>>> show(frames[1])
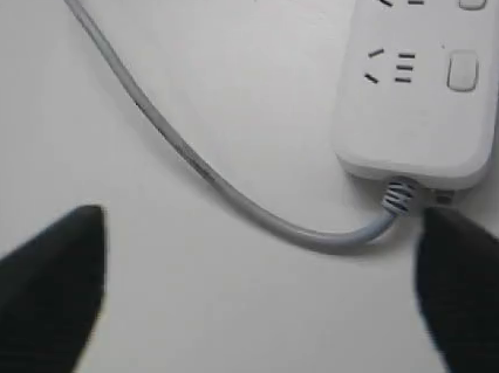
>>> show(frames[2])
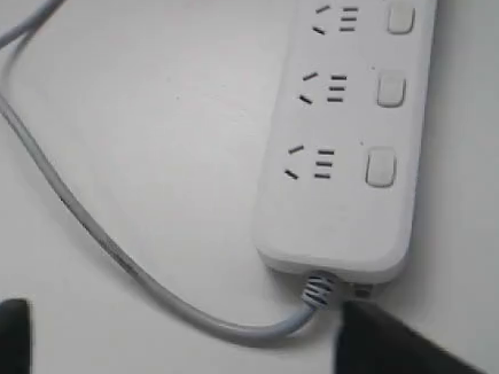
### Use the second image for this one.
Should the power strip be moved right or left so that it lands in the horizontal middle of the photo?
Left.

